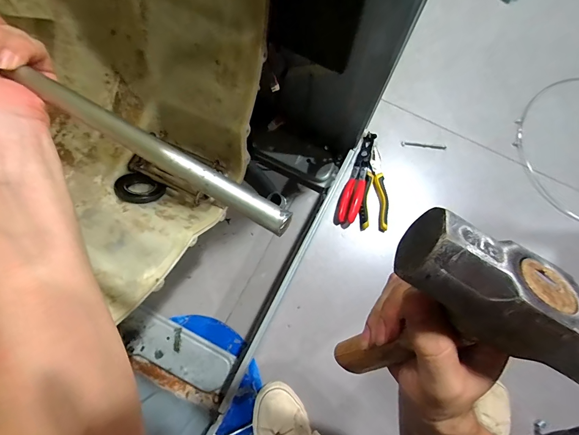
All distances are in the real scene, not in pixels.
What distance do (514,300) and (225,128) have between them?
41.9 centimetres

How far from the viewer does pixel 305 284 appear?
26.88 inches

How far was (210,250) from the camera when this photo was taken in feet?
2.224

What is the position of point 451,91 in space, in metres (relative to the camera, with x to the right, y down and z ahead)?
(0.418, -0.325, 0.839)

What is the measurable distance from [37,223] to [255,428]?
55.8 centimetres

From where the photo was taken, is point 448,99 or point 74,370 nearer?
point 74,370

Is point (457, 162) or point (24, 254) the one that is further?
point (457, 162)

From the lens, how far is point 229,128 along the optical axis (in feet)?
1.534

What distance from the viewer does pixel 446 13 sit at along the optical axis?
0.874 metres

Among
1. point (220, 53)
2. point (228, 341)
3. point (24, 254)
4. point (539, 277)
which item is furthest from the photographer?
point (228, 341)

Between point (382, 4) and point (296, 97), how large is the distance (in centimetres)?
27.3

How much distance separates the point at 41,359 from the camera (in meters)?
0.184

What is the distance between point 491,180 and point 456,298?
2.344 ft

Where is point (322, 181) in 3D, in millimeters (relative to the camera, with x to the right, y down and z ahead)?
(72, -79, 702)

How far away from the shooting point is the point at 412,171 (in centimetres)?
74.5

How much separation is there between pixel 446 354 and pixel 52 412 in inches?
8.59

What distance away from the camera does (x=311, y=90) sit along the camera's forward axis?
1.946 feet

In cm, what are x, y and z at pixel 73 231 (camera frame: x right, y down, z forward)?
(-13.8, 0.9, 20.7)

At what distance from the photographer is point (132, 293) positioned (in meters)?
0.400

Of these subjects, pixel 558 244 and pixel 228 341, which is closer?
pixel 228 341

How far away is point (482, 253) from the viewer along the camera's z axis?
0.136 m

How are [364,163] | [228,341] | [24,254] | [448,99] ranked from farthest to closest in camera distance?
[448,99] → [364,163] → [228,341] → [24,254]

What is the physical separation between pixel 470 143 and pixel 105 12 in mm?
734
